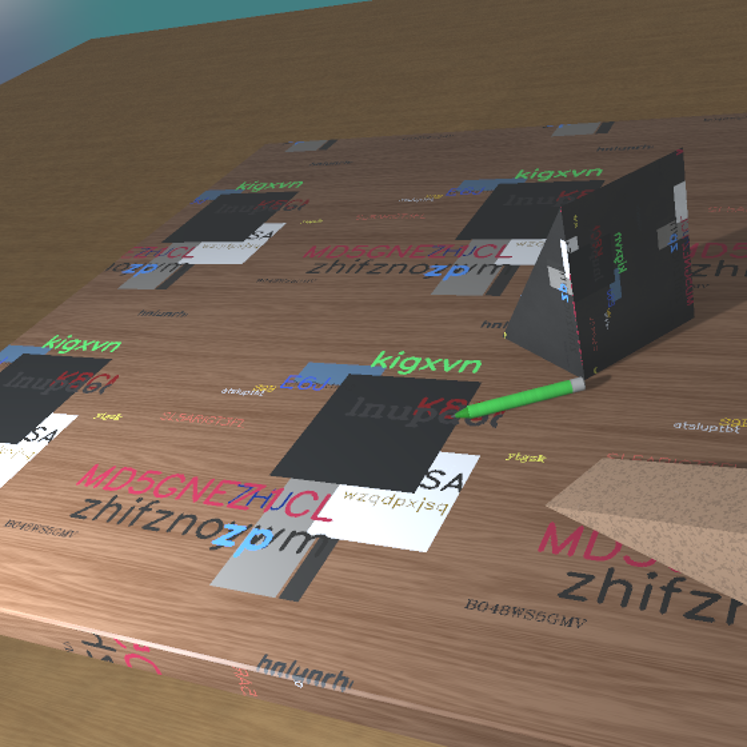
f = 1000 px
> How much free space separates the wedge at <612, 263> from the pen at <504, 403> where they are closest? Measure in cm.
0.7 centimetres
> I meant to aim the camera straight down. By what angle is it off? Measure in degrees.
59°
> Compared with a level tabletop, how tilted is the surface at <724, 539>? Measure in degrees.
90°
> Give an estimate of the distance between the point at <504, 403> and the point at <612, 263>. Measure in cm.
12.7 centimetres
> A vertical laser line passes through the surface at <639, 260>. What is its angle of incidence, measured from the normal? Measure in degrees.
90°
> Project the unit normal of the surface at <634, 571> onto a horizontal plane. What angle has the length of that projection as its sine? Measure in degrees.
0°
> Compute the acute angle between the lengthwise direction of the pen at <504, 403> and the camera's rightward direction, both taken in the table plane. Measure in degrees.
7°
